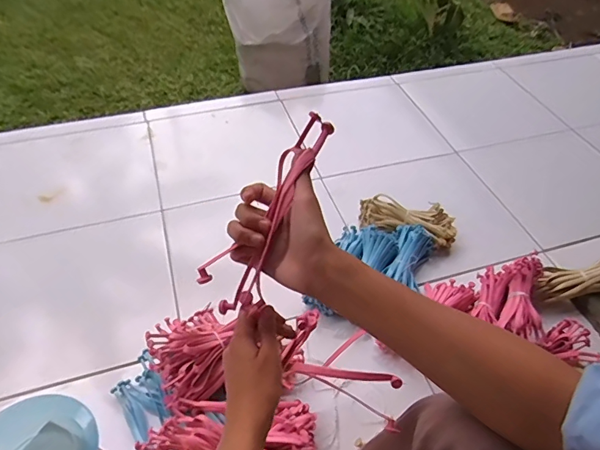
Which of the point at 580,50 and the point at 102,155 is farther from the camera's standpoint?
the point at 580,50

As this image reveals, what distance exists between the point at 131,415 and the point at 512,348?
2.068 feet

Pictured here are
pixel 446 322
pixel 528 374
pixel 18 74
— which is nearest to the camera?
pixel 528 374

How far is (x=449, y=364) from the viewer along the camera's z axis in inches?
12.62

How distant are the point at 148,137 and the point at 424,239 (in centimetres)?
82.1

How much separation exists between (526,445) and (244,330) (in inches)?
9.67

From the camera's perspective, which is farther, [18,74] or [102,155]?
[18,74]

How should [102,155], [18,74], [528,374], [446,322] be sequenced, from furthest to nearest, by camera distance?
[18,74] → [102,155] → [446,322] → [528,374]

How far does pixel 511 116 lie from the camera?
4.911ft

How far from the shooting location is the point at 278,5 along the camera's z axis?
4.872 ft

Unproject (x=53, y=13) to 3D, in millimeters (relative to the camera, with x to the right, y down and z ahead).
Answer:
(-1167, -997, 2384)

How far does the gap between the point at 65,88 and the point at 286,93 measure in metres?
0.975

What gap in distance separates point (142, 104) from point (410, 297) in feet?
5.782

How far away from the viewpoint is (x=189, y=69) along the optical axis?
81.21 inches

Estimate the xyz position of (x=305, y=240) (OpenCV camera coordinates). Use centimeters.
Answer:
(0.6, 1.4, 37.1)

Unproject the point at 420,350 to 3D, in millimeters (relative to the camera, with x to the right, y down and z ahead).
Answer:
(94, 98, 335)

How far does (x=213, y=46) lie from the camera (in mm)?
2182

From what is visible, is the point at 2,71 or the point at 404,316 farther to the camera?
the point at 2,71

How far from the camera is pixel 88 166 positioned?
129.4 centimetres

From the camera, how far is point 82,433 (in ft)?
1.537

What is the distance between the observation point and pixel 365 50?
6.502ft

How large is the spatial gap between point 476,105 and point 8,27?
211.4 centimetres

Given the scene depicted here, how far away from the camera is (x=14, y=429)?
475 millimetres
